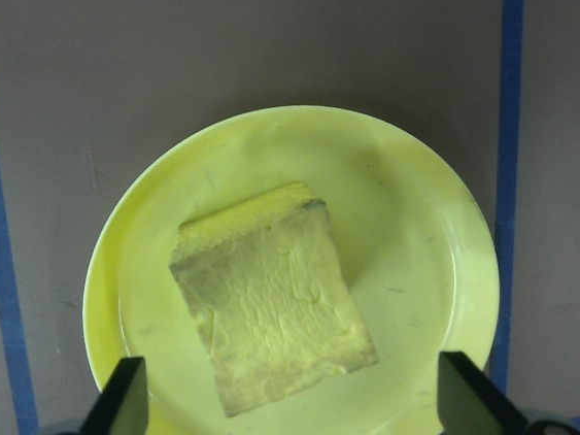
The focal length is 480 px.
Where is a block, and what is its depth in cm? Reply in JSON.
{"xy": [272, 296], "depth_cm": 17.1}
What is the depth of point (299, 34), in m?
0.207
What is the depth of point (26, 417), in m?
0.228
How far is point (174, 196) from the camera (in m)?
0.209
